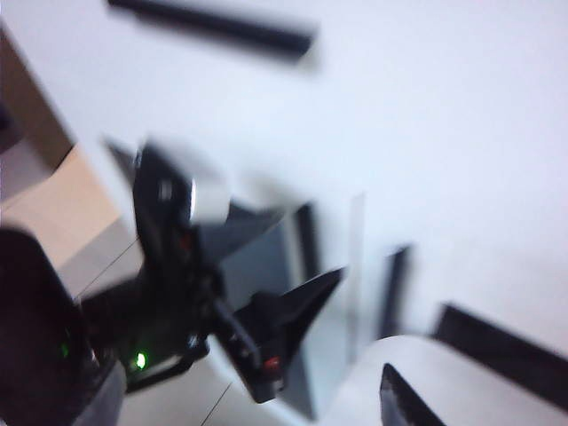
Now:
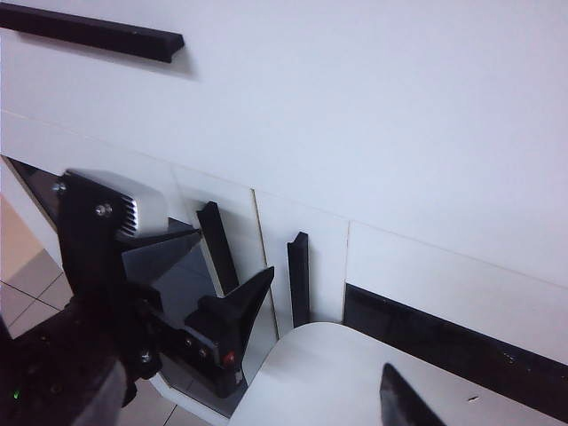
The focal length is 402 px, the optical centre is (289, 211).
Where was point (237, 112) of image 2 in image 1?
[356, 122]
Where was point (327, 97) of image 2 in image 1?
[468, 116]
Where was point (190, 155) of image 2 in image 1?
[294, 158]
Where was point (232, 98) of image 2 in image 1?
[354, 109]
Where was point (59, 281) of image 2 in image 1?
[132, 250]
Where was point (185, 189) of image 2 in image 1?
[282, 189]
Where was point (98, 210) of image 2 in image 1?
moved
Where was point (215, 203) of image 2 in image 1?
[311, 205]
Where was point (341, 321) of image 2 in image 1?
[432, 336]
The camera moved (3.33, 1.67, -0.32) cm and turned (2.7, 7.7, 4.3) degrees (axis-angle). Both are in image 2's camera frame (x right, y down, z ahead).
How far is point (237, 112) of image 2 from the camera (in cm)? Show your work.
Match in image 1: (356, 122)
Lens distortion: small
With the camera's turn undone = (356, 122) rotated by (-2.7, -7.7, -4.3) degrees = (295, 140)
Disparity in x = 295 - 237 = 58 px
Pixels from centre = 295 - 289 = 6 px
Depth = (focal length * move right - pixels from centre * move ahead) / disparity = (402 * 3.33 - 6 * (-0.32)) / 58 = (1338.66 - (-1.92)) / 58 = 1340.58 / 58 = 23.1 cm
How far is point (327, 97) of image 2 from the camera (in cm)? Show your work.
Match in image 1: (468, 116)
Lens distortion: small
With the camera's turn undone = (468, 116) rotated by (-2.7, -7.7, -4.3) degrees = (399, 129)
Disparity in x = 399 - 327 = 72 px
Pixels from centre = 399 - 289 = 110 px
Depth = (focal length * move right - pixels from centre * move ahead) / disparity = (402 * 3.33 - 110 * (-0.32)) / 72 = (1338.66 - (-35.2)) / 72 = 1373.86 / 72 = 19.1 cm
